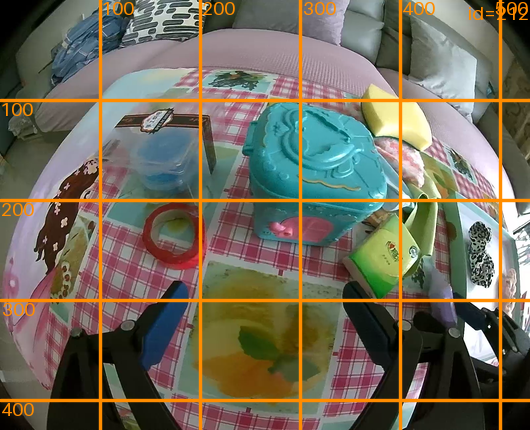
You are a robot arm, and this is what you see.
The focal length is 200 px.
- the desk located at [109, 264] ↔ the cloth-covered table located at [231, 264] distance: 118 mm
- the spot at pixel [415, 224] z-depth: 163 mm
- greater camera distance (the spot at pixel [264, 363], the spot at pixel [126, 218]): the spot at pixel [126, 218]
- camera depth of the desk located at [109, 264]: 147 mm
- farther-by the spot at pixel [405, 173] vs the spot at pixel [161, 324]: 109 mm
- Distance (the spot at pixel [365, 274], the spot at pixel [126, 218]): 220 mm
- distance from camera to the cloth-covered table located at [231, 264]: 160 mm
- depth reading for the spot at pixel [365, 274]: 140 mm
